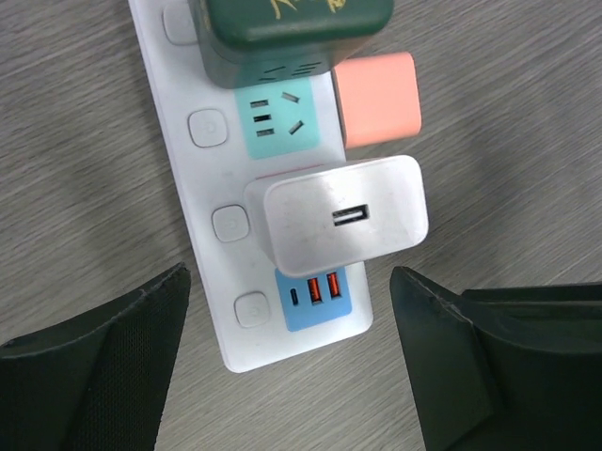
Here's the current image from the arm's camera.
(1) In the frame, is the white plastic power strip left or right of the gripper jaws?
(a) right
(b) left
Solution: b
(2) Looking at this image, would you say the dark green cube adapter sits more than 6 centimetres from the gripper's fingertips in a direct line?
(a) No
(b) Yes
Solution: b
(3) To reach the white plastic power strip in this image, which way should the dark green cube adapter go vertically?
(a) up
(b) down
Solution: b
(4) In comparison to the dark green cube adapter, how is the white plastic power strip placed relative to the camera: closer or farther?
(a) farther
(b) closer
Solution: a
